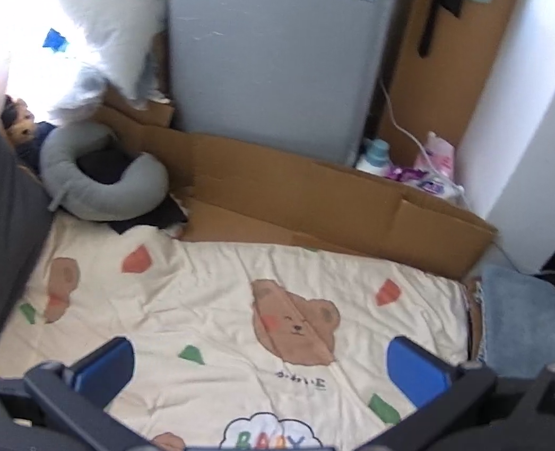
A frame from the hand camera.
What's the depth to the cream bear-print sheet near [210, 298]? [inches] Spell it out.
thirty-two inches
depth of the spot at pixel [491, 212]
[inches] Spell it out.
thirty-two inches
Report the point-to-point distance between the cream bear-print sheet near [210, 298] and the spot at pixel [490, 194]. [inches] Spell it out.
twenty-seven inches
Estimate the camera's range to the spot at pixel [105, 321]. [inches] Spell it out.
twenty-nine inches
